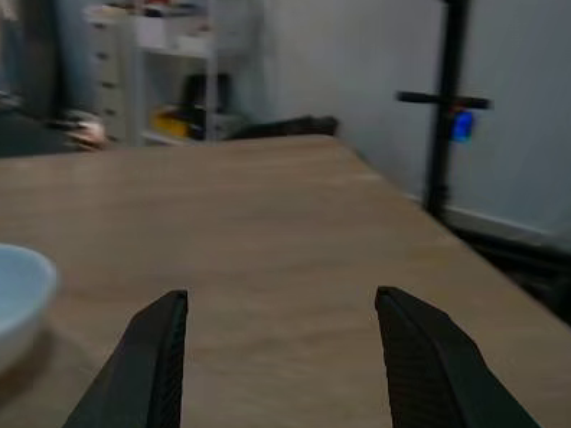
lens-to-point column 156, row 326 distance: 8.8 cm.
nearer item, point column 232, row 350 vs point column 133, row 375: Point column 133, row 375.
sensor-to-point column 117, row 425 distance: 6.8 cm.
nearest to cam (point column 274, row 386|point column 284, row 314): Point column 274, row 386.
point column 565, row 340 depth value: 40.4 cm.
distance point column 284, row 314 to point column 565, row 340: 18.1 cm.
